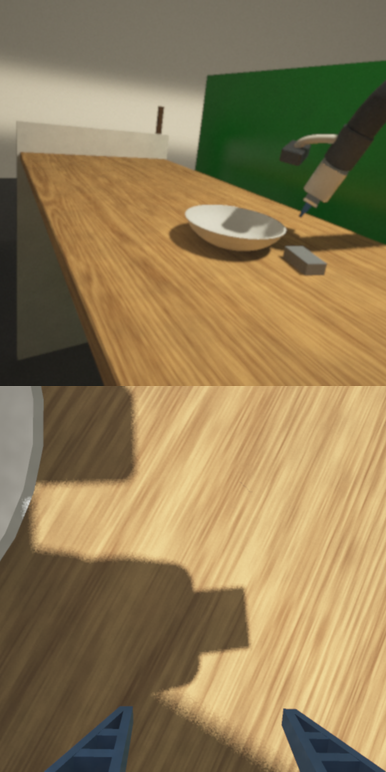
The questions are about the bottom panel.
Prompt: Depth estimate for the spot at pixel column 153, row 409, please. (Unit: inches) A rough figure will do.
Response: ~6 in

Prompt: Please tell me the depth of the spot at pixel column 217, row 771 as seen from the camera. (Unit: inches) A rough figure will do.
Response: ~6 in

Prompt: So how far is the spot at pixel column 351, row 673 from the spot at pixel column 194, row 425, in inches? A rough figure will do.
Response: ~6 in

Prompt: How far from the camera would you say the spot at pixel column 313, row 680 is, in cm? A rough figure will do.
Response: ~17 cm

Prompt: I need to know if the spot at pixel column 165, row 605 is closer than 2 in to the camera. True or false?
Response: false

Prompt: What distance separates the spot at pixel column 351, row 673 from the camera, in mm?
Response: ~177 mm

